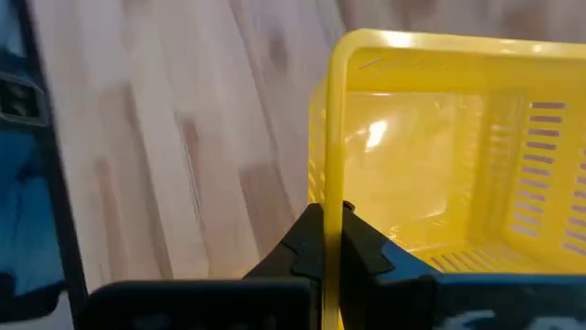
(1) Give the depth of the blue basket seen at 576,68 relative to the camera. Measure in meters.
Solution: no blue basket visible
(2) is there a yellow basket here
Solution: yes
